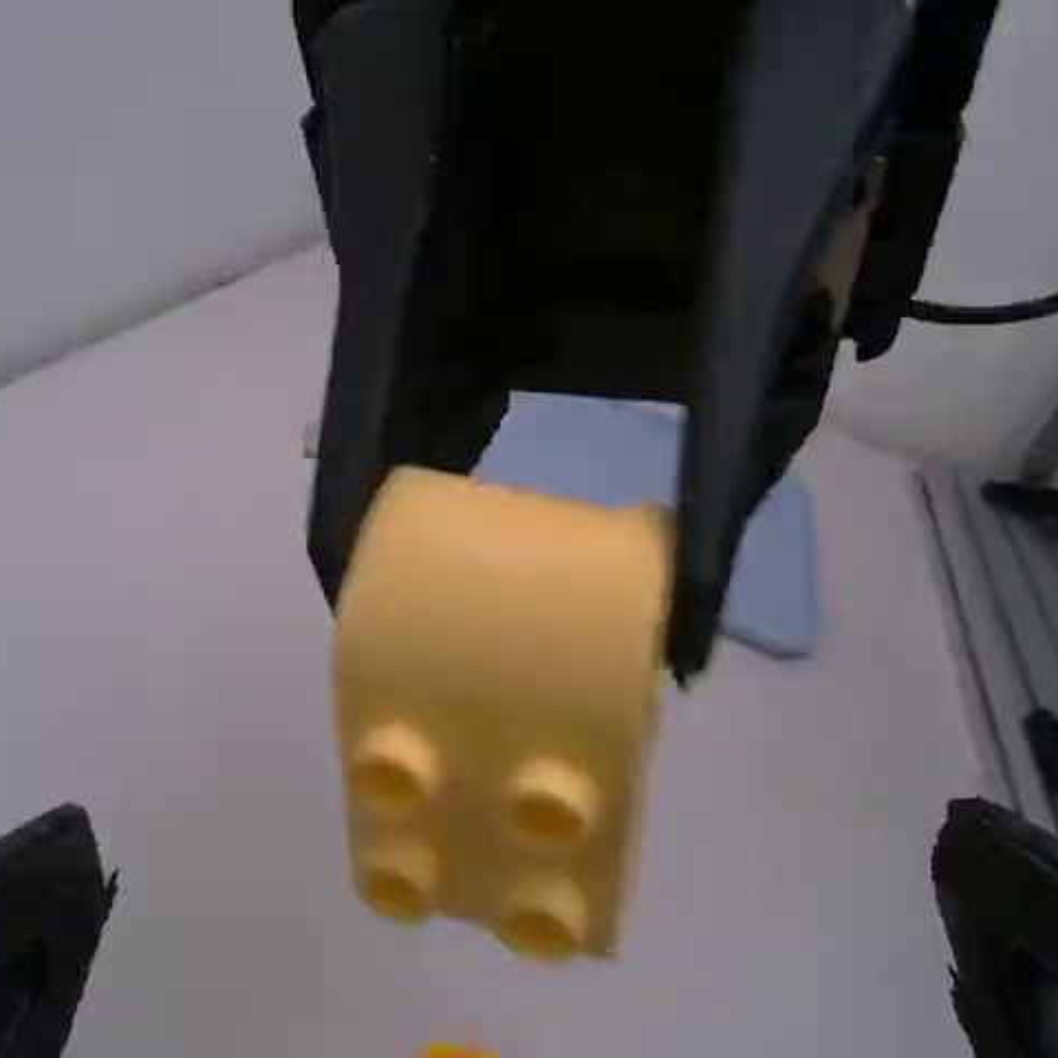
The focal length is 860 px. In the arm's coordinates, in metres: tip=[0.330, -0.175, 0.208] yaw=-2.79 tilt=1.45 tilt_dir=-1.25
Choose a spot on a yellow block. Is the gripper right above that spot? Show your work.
Yellow block: pixel (497, 664)
Where the gripper would land: (523, 849)
Error right in the image ≈ -0.010 m
Error up in the image ≈ -0.002 m
Image right, in the arm's axes = (cos(yaw), sin(yaw)) = (cos(-2.79), sin(-2.79)) = (-0.939, -0.344)
Image up, in the arm's axes = (-sin(yaw), cos(yaw)) = (0.344, -0.939)
Move = error right × image right + error up × image up = -0.010 × (-0.939, -0.344) + (-0.002) × (0.344, -0.939) = (0.009, 0.005) m
Goal = tip + move = (0.330, -0.175) + (0.009, 0.005) = (0.339, -0.170) m
Distance to move = √(0.009² + 0.005²) = 0.010 m
Lined up (within 0.02 m)? 0.010 < 0.02, so yes
